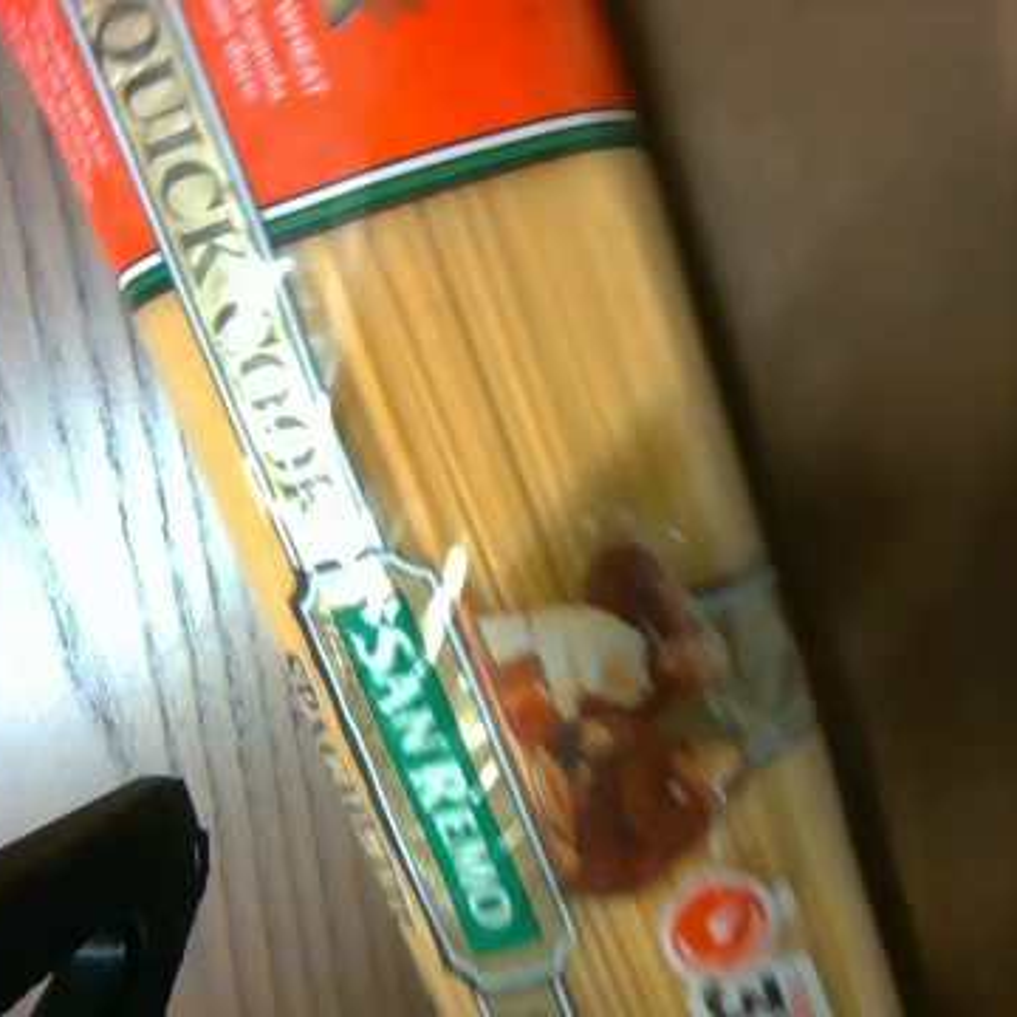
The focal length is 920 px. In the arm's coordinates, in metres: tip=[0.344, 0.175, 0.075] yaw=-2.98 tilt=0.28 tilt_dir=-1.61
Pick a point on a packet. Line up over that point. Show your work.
Packet: pixel (470, 569)
Spot straight below the gripper: (618, 652)
Offset right in the image ~ -0.023 m
Offset up in the image ~ 0.014 m
Image right, in the arm's axes = (cos(yaw), sin(yaw)) = (cos(-2.98), sin(-2.98)) = (-0.987, -0.161)
Image up, in the arm's axes = (-sin(yaw), cos(yaw)) = (0.161, -0.987)
Move = offset right * image right + offset up * image up = -0.023 * (-0.987, -0.161) + 0.014 * (0.161, -0.987) = (0.025, -0.010) m
Goal = tip + move = (0.344, 0.175) + (0.025, -0.010) = (0.369, 0.165) m
Distance to move = sqrt(0.025**2 + (-0.010)**2) = 0.027 m
Lined up already (within 0.02 m)? 0.027 >= 0.02, so no
